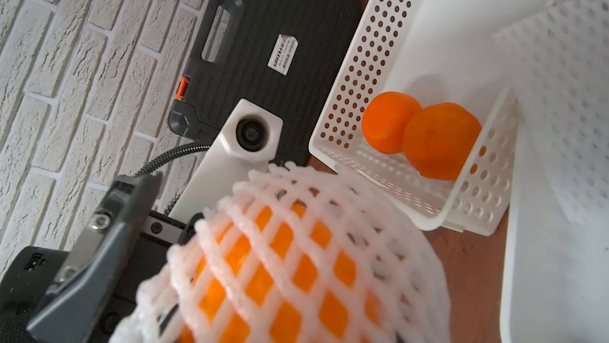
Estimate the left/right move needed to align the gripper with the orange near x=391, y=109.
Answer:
Close to 140 mm right.
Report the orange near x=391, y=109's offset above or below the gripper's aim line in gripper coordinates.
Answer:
You'd move 34 mm down.
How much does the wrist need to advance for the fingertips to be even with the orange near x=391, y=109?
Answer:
286 mm forward.
